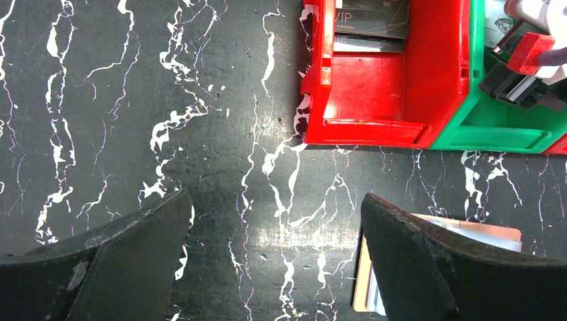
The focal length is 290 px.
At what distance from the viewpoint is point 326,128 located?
0.25 m

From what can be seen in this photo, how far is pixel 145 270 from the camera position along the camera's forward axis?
0.10 metres

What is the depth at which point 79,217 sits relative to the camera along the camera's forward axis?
262 mm

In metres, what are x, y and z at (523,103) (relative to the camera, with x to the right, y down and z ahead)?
(0.175, -0.042, 0.204)

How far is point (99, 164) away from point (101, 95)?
0.06 metres

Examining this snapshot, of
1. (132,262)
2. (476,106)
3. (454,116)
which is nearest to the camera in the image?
(132,262)

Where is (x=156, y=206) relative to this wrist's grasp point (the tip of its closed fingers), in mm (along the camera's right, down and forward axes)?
(-48, 0, -32)

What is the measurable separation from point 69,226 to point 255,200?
0.17 meters

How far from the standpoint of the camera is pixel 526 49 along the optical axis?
163 millimetres

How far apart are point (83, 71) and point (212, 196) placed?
6.51 inches

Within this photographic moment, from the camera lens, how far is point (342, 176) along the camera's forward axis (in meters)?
0.29

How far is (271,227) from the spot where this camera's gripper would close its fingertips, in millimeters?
141

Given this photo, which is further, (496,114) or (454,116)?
(496,114)

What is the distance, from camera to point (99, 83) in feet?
0.87

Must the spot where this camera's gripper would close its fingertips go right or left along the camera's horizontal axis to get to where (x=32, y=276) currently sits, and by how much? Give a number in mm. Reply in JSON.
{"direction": "left", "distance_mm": 45}

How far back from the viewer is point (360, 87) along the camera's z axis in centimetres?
29.3

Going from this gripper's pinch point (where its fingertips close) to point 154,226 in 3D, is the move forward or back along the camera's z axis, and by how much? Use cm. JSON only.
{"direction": "back", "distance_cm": 4.2}

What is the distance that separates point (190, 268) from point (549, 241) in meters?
0.39

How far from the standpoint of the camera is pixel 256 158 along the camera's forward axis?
0.28 meters

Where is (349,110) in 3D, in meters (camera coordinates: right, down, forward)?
(0.072, -0.054, 0.291)

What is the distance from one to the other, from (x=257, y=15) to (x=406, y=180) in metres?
0.23

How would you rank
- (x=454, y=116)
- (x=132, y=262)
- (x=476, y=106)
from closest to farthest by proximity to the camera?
(x=132, y=262) < (x=454, y=116) < (x=476, y=106)

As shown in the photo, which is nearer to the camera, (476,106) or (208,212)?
(208,212)

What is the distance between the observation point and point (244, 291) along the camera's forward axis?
0.28m

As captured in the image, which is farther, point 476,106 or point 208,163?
point 476,106

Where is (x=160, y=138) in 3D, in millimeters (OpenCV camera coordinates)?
(-111, -23, 272)

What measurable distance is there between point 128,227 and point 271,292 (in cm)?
22.1
